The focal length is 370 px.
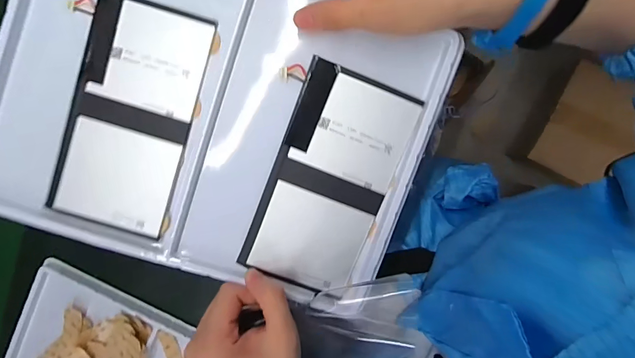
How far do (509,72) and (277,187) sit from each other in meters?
0.902

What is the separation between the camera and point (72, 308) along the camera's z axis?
1.537 feet

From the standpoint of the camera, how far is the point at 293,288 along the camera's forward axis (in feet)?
1.005

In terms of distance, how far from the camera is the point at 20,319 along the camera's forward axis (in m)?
0.474

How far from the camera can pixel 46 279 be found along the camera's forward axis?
47.3 cm

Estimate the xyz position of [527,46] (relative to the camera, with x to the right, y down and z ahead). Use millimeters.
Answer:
(166, -105, 288)

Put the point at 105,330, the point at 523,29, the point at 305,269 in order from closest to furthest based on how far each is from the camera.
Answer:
the point at 523,29 < the point at 305,269 < the point at 105,330

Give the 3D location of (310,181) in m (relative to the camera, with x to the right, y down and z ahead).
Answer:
(-0.005, 0.002, 0.295)

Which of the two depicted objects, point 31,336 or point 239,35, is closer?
point 239,35

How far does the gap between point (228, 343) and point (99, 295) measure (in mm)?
279

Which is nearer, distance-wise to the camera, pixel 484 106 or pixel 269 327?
pixel 269 327

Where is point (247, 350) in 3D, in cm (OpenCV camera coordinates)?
(-5.0, 12.3, 27.2)

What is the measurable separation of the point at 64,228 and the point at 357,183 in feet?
0.753

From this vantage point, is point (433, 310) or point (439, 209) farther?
point (439, 209)

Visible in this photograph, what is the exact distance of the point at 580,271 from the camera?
0.214 meters

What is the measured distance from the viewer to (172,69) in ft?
0.925

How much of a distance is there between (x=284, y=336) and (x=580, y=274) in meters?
0.196

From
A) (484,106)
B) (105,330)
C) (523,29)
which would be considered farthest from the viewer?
(484,106)

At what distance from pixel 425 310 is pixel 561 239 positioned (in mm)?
127

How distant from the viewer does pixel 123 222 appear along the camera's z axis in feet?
0.959

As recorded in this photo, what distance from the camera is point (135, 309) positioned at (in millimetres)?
458

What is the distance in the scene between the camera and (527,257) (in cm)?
25.5

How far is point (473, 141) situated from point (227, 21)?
0.949 meters
